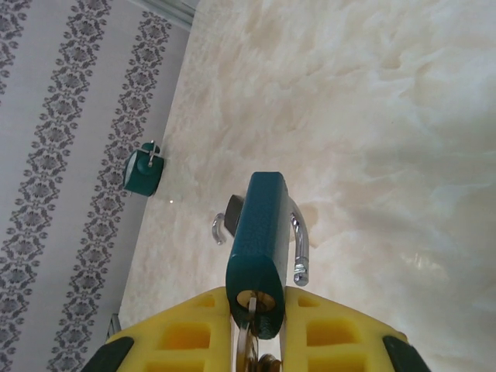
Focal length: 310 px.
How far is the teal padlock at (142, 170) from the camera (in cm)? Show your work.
Physical size ≈ 10.4 cm
Opposite edges: (136, 192), (151, 141)
Size in the image = sqrt((151 - 136)^2 + (192 - 141)^2) = 53 px
Distance from the camera = focal length * physical size / size in the image = 310 * 10.4 / 53 = 60.8 cm
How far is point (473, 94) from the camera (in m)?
0.126
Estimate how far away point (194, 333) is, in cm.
7.2
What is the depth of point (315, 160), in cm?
20.4
